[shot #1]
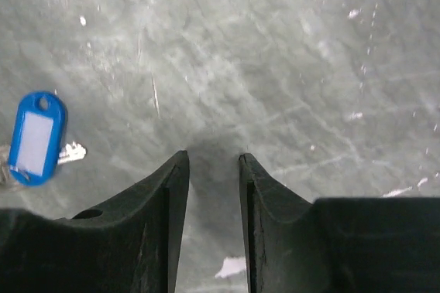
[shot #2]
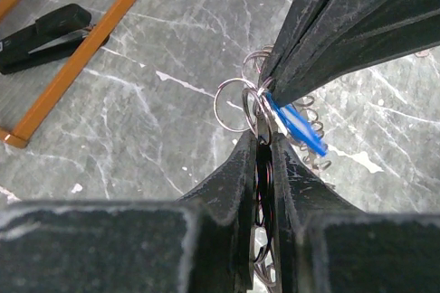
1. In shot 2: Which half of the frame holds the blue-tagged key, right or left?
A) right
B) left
A
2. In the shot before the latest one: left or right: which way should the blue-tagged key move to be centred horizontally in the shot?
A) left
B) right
B
